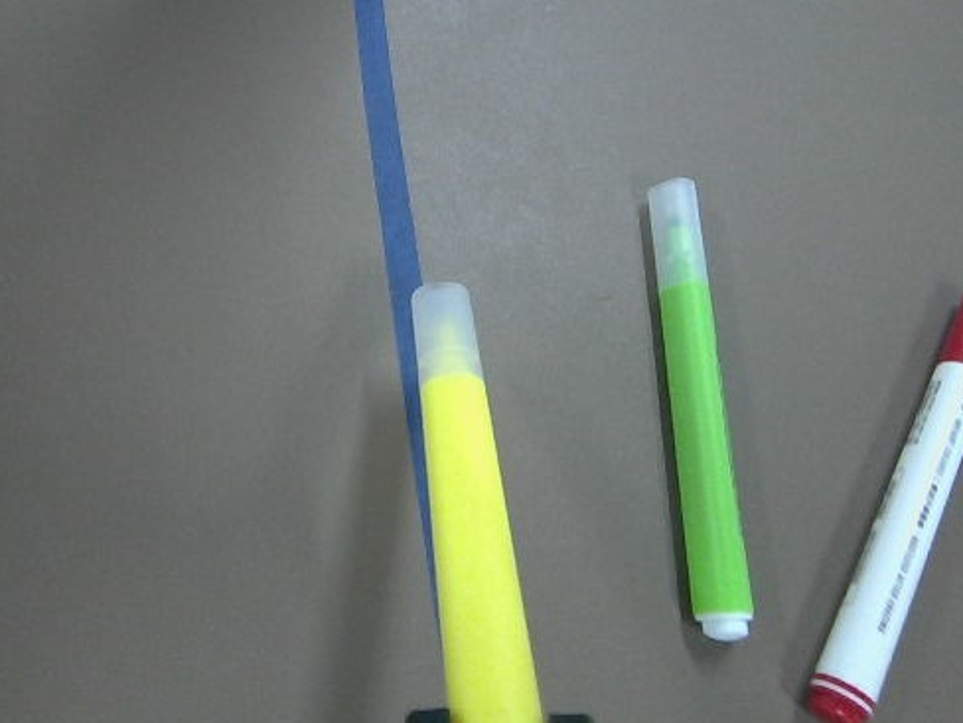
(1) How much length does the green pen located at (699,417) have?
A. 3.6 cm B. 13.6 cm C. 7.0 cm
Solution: B
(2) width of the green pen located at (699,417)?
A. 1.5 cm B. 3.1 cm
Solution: A
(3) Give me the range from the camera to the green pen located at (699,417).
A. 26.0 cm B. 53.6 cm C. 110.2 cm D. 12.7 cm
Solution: A
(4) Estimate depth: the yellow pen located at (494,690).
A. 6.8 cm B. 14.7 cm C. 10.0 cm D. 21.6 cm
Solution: B
